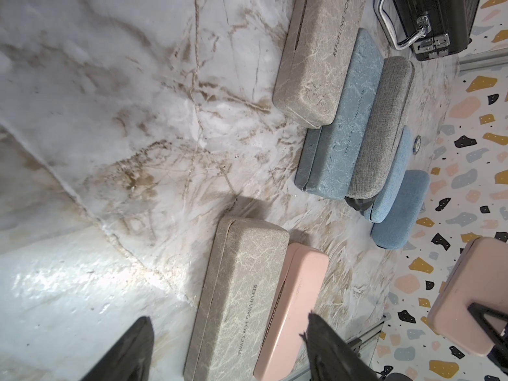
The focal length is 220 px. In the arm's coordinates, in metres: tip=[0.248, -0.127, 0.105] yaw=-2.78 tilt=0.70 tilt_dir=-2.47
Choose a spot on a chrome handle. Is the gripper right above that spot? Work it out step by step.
Chrome handle: pixel (384, 18)
Going straight down, the gripper lands at: (152, 246)
Offset right in the picture ≈ 0.315 m
Offset up in the picture ≈ 0.212 m
Picture right, in the arm's axes = (cos(yaw), sin(yaw)) = (cos(-2.78), sin(-2.78)) = (-0.935, -0.354)
Picture up, in the arm's axes = (-sin(yaw), cos(yaw)) = (0.354, -0.935)
Move = offset right × picture right + offset up × picture up = 0.315 × (-0.935, -0.354) + 0.212 × (0.354, -0.935) = (-0.219, -0.310) m
Target = tip + move = (0.248, -0.127) + (-0.219, -0.310) = (0.029, -0.437) m
Distance to move = √((-0.219)² + (-0.310)²) = 0.380 m
Lined up (within 0.02 m)? 0.380 ≥ 0.02, so no
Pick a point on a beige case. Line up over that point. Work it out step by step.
Beige case: pixel (325, 20)
Going straight down, the gripper lands at: (152, 246)
Offset right in the picture ≈ 0.144 m
Offset up in the picture ≈ 0.159 m
Picture right, in the arm's axes = (cos(yaw), sin(yaw)) = (cos(-2.78), sin(-2.78)) = (-0.935, -0.354)
Picture up, in the arm's axes = (-sin(yaw), cos(yaw)) = (0.354, -0.935)
Move = offset right × picture right + offset up × picture up = 0.144 × (-0.935, -0.354) + 0.159 × (0.354, -0.935) = (-0.078, -0.200) m
Target = tip + move = (0.248, -0.127) + (-0.078, -0.200) = (0.170, -0.327) m
Distance to move = √((-0.078)² + (-0.200)²) = 0.215 m
Already lined up (within 0.02 m)? 0.215 ≥ 0.02, so no
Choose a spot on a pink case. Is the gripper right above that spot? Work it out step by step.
Pink case: pixel (306, 263)
Going straight down, the gripper lands at: (152, 246)
Offset right in the picture ≈ 0.159 m
Offset up in the picture ≈ -0.057 m
Picture right, in the arm's axes = (cos(yaw), sin(yaw)) = (cos(-2.78), sin(-2.78)) = (-0.935, -0.354)
Picture up, in the arm's axes = (-sin(yaw), cos(yaw)) = (0.354, -0.935)
Move = offset right × picture right + offset up × picture up = 0.159 × (-0.935, -0.354) + (-0.057) × (0.354, -0.935) = (-0.169, -0.003) m
Target = tip + move = (0.248, -0.127) + (-0.169, -0.003) = (0.079, -0.130) m
Distance to move = √((-0.169)² + (-0.003)²) = 0.169 m
Lined up (within 0.02 m)? 0.169 ≥ 0.02, so no
